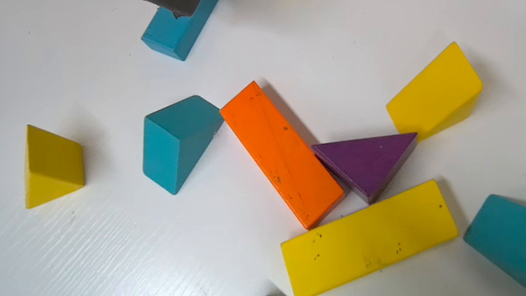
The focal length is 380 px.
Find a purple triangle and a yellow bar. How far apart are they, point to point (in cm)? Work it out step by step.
Purple triangle: pixel (365, 162), depth: about 19.9 cm
Yellow bar: pixel (343, 250), depth: about 20.0 cm
Offset across the image: about 4.5 cm
Depth offset = 20.0 - 19.9 = 0.1 cm
Distance = sqrt(offset across the image^2 + depth offset^2) = sqrt(4.5^2 + 0.1^2) = 4.5 cm
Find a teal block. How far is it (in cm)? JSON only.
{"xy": [519, 236], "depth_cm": 18.5}
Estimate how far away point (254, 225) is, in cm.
22.4
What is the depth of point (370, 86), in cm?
24.4
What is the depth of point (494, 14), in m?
0.25
